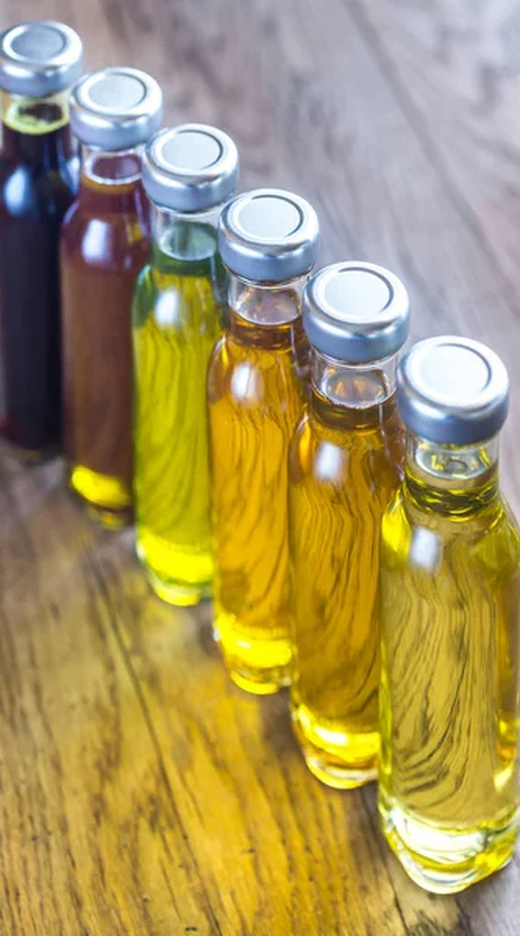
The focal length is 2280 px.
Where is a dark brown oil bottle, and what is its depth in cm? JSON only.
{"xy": [105, 284], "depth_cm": 85.0}
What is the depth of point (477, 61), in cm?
112.5
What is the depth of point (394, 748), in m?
0.766
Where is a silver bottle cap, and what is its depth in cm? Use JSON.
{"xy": [453, 390], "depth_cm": 69.1}
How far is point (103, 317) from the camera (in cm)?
86.2
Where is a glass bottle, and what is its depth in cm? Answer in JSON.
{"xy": [341, 515], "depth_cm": 75.5}
